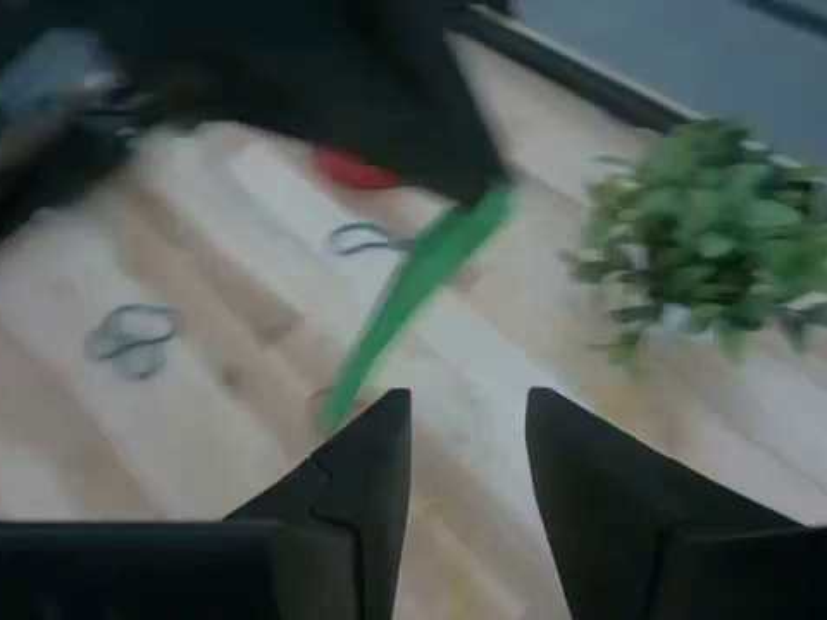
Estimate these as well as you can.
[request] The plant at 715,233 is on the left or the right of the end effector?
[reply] right
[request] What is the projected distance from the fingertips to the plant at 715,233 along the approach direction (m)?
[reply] 0.175m
